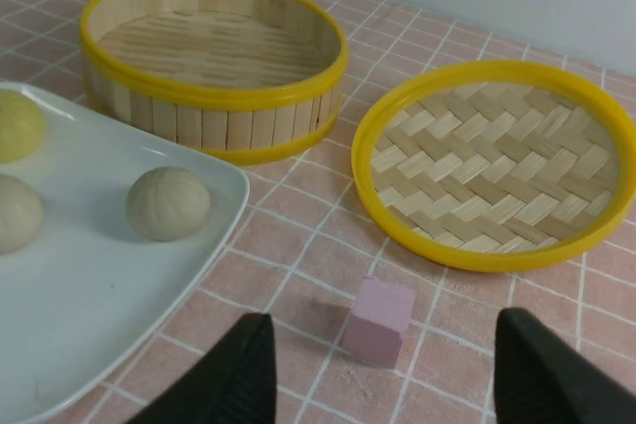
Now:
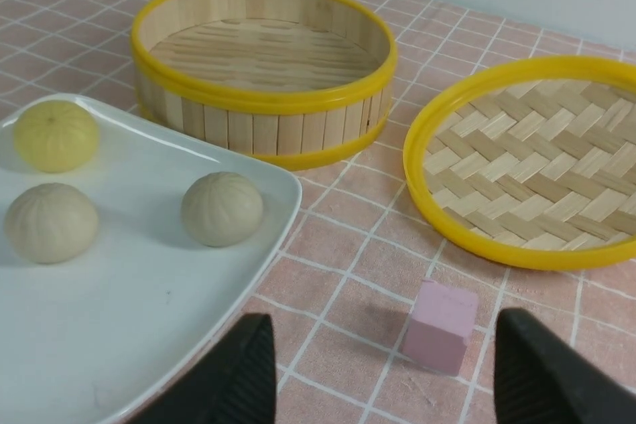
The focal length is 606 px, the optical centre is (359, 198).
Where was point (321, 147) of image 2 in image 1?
[270, 143]
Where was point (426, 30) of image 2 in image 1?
[379, 29]
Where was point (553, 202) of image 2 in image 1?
[491, 204]
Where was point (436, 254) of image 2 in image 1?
[379, 252]
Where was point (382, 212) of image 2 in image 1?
[328, 209]
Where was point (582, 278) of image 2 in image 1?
[516, 276]
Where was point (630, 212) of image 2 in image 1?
[561, 217]
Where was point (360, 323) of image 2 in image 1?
[302, 318]
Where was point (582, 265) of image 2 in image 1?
[513, 268]
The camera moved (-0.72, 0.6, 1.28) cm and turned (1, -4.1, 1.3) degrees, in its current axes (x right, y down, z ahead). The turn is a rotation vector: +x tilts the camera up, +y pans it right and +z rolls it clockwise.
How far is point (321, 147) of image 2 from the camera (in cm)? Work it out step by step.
Same point in image 1: (270, 143)
Lens distortion: small
Corrected for the turn = (270, 143) rotated by (-1, 4.1, -1.3) degrees = (313, 156)
Disparity in y = 156 - 147 = 9 px, too small to triangulate
Estimated depth: about 47.7 cm
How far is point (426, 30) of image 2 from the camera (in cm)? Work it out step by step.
Same point in image 1: (379, 29)
Lens distortion: small
Corrected for the turn = (379, 29) rotated by (-1, 4.1, -1.3) degrees = (419, 39)
Disparity in y = 39 - 30 = 9 px, too small to triangulate
Estimated depth: about 71.2 cm
